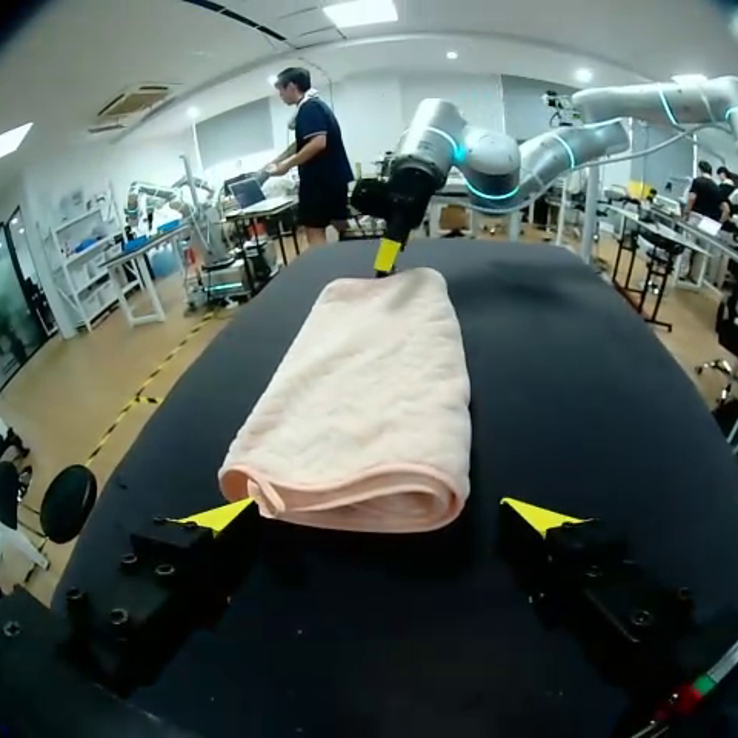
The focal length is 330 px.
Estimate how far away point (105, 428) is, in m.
1.32
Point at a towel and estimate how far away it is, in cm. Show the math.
Position in the image: (362, 406)
Opposite edges: (259, 400), (469, 400)
Size in pixels = 469 - 259 = 210 px
Actual size ≈ 16.9 cm
Depth = focal length · actual size / size in pixels = 330 · 16.9 / 210 = 26.6 cm
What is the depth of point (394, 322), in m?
0.35
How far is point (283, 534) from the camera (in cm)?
20.8
